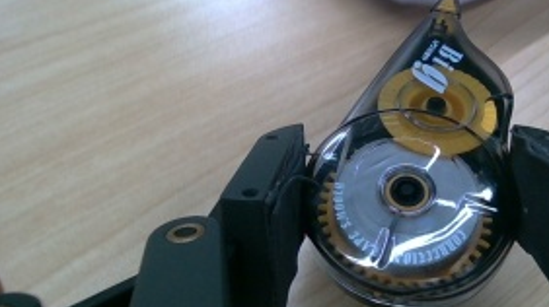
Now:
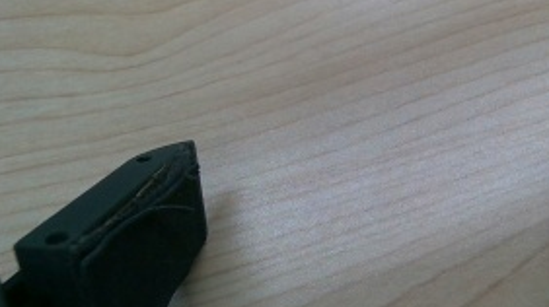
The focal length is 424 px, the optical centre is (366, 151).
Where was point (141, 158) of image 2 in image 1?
on the gripper
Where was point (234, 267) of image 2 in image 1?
out of view
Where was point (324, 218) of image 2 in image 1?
out of view
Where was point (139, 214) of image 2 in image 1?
on the gripper
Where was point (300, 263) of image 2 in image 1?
out of view
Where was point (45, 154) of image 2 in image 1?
out of view
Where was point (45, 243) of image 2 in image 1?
on the gripper
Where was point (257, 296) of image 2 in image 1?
out of view
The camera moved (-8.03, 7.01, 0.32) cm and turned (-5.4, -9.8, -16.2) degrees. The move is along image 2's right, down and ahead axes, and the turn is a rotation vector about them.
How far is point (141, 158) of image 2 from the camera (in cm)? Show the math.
Same point in image 1: it moves with the camera, so can't triangulate
Depth ≈ 7.7 cm
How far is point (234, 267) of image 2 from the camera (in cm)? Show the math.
Same point in image 1: out of view, so can't triangulate
Depth ≈ 9.4 cm
